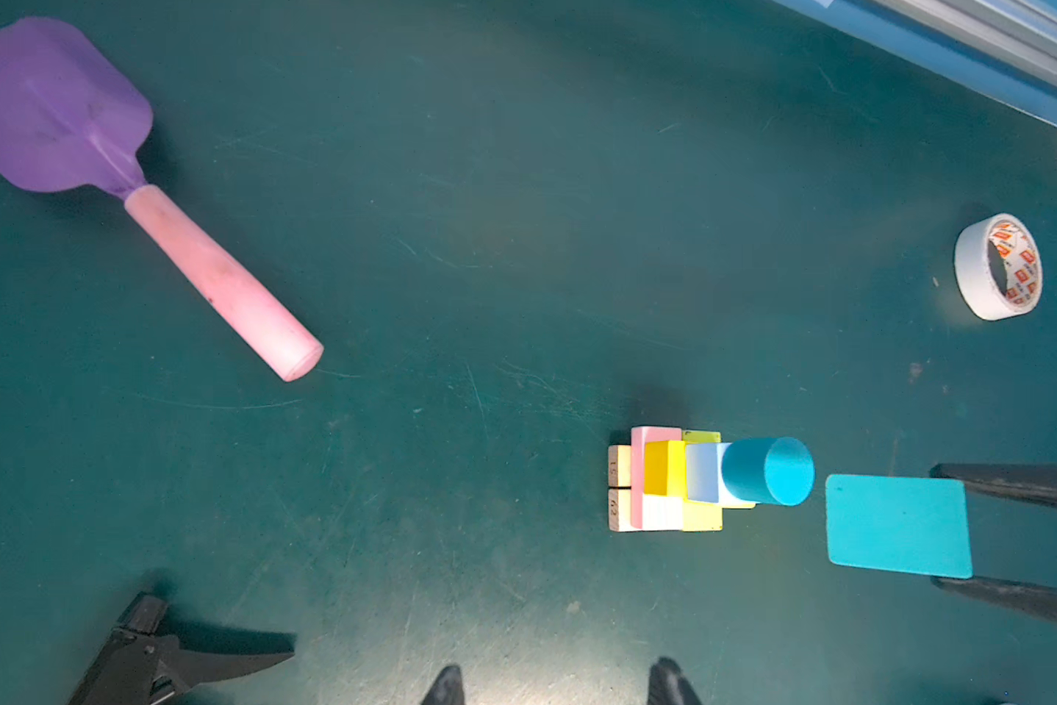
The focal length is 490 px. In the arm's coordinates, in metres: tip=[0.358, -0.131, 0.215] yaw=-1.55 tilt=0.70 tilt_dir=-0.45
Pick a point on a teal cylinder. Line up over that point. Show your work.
Teal cylinder: at (769, 467)
Where the gripper would land: (422, 554)
Error right in the image: about 0.141 m
Error up in the image: about 0.042 m
Image right, in the arm's axes = (cos(yaw), sin(yaw)) = (cos(-1.55), sin(-1.55)) = (0.021, -1.000)
Image up, in the arm's axes = (-sin(yaw), cos(yaw)) = (1.000, 0.021)
Move = error right * image right + error up * image up = 0.141 * (0.021, -1.000) + 0.042 * (1.000, 0.021) = (0.045, -0.140) m
Goal = tip + move = (0.358, -0.131) + (0.045, -0.140) = (0.403, -0.271) m
Distance to move = sqrt(0.045^2 + (-0.140)^2) = 0.147 m
Lined up before moving (within 0.02 m)? 0.147 >= 0.02, so no
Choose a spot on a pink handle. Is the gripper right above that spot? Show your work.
Pink handle: at (225, 284)
Where the gripper would land: (422, 554)
Error right in the image: about -0.099 m
Error up in the image: about 0.126 m
Image right, in the arm's axes = (cos(yaw), sin(yaw)) = (cos(-1.55), sin(-1.55)) = (0.021, -1.000)
Image up, in the arm's axes = (-sin(yaw), cos(yaw)) = (1.000, 0.021)
Move = error right * image right + error up * image up = -0.099 * (0.021, -1.000) + 0.126 * (1.000, 0.021) = (0.124, 0.102) m
Goal = tip + move = (0.358, -0.131) + (0.124, 0.102) = (0.482, -0.029) m
Distance to move = sqrt(0.124^2 + 0.102^2) = 0.161 m
Lined up (within 0.02 m)? 0.161 >= 0.02, so no
